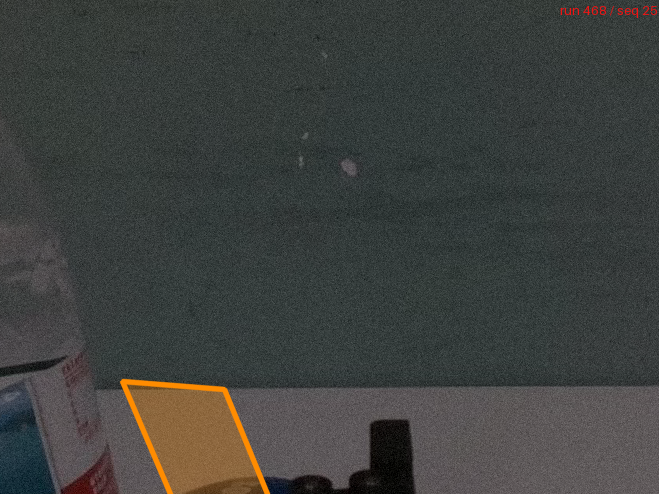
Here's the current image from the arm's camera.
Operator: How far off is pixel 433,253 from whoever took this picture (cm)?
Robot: 49.5 centimetres.
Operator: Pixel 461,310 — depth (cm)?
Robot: 49.9 centimetres.
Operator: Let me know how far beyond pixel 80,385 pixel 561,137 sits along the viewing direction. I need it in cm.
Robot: 21.3 centimetres.
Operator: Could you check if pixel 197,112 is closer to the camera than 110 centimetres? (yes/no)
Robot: Yes.
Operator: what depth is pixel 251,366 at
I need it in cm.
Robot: 54.9 centimetres.
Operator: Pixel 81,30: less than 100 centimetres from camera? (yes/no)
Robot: Yes.
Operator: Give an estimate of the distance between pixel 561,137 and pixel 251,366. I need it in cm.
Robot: 22.0 centimetres.
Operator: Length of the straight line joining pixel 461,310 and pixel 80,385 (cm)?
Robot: 28.7 centimetres.
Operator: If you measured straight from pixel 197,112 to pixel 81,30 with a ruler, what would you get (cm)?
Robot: 7.6 centimetres.
